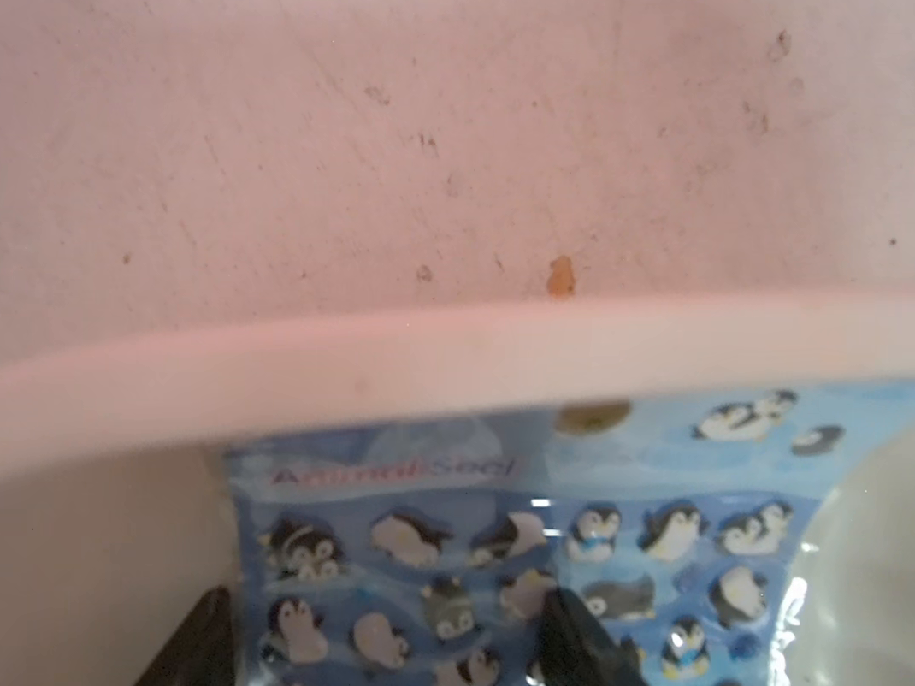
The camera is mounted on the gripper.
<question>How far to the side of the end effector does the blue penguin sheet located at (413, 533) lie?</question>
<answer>0.4 cm to the right</answer>
